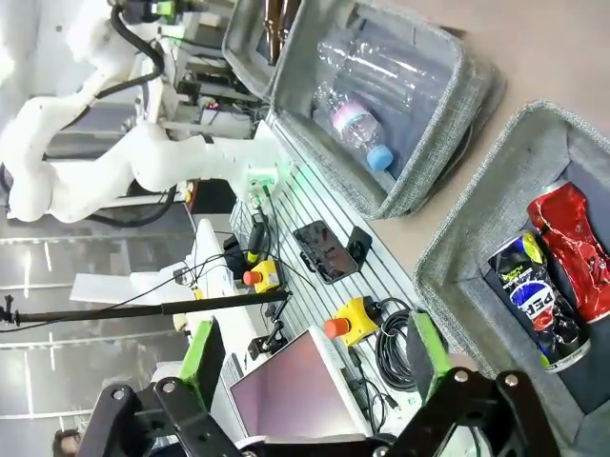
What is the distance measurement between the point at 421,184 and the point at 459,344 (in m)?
0.168

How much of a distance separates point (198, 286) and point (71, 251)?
257.0 cm

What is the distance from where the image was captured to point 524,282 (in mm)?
260

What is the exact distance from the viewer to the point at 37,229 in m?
2.806

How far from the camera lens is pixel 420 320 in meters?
0.126

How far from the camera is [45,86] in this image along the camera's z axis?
3202mm

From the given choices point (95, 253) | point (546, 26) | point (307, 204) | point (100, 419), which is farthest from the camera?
point (95, 253)

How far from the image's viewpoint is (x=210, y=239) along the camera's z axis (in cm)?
111.5

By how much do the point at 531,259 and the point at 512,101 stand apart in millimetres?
171

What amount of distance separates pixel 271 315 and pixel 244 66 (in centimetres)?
67.9

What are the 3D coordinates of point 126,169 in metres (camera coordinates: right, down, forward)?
(-0.453, -0.165, 0.783)

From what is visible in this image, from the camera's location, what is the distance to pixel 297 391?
77.1 cm

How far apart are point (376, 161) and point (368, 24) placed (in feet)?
0.745

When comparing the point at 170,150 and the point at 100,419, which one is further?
the point at 170,150

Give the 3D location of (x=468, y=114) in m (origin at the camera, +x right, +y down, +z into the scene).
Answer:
(0.160, -0.118, 0.299)

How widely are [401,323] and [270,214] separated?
516 millimetres

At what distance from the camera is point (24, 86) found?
3.062 m

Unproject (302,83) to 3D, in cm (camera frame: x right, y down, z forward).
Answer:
(-0.5, -24.5, 52.1)

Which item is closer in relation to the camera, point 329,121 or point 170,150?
point 329,121

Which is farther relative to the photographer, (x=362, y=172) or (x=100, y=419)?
(x=362, y=172)

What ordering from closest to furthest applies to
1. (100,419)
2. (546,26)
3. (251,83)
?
(100,419) < (546,26) < (251,83)

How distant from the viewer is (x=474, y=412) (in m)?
0.087

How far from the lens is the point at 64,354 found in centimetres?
221.1
